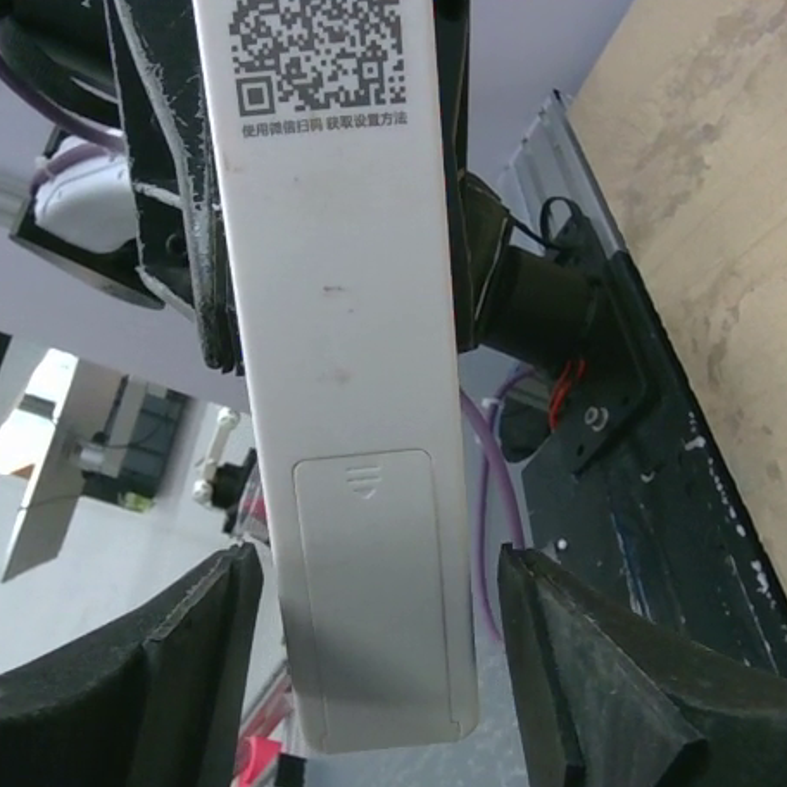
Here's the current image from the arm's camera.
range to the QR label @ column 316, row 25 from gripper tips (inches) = 3.6
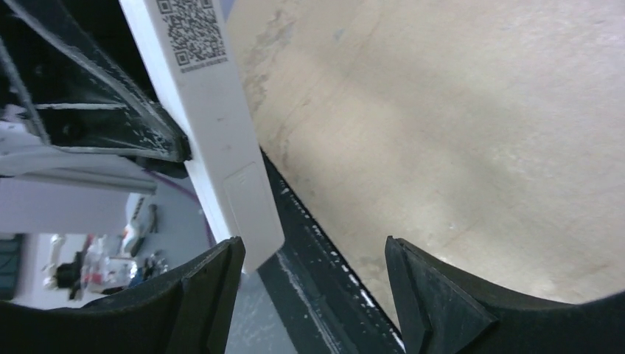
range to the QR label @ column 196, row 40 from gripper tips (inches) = 4.0
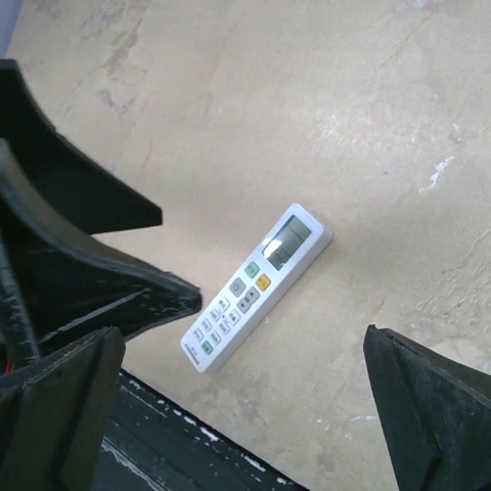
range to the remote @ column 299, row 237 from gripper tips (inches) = 7.0
